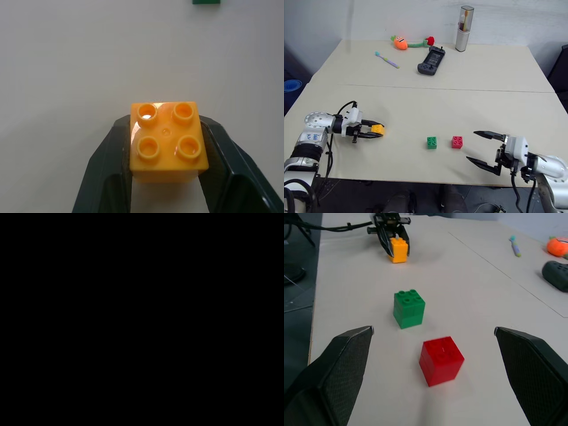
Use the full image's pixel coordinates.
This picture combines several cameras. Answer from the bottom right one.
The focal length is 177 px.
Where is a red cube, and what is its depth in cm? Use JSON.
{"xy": [441, 361], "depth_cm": 16.3}
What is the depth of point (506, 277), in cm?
40.8
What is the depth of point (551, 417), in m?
0.06
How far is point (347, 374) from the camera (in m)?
0.07
